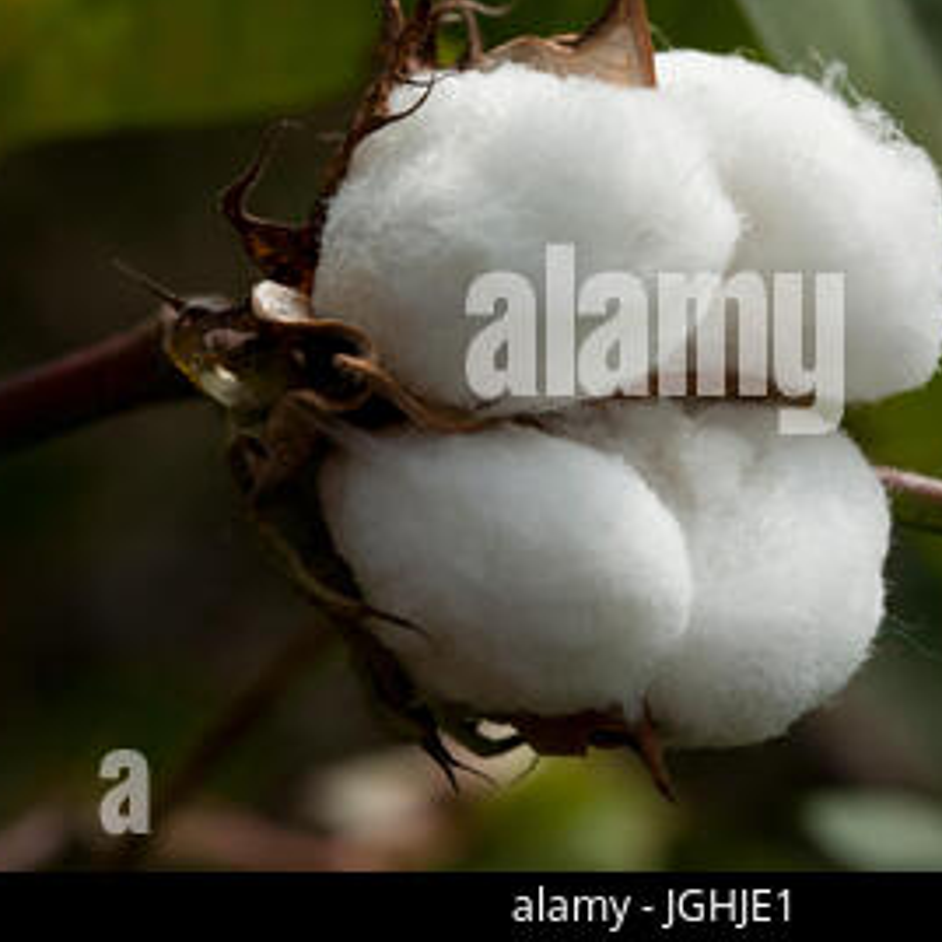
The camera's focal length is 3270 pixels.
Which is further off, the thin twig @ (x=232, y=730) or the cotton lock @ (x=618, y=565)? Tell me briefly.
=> The thin twig is further.
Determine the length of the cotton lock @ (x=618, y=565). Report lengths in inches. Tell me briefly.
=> around 1.7 inches
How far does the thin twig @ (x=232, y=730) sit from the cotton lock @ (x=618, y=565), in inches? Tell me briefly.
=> Roughly 6.4 inches in a straight line.
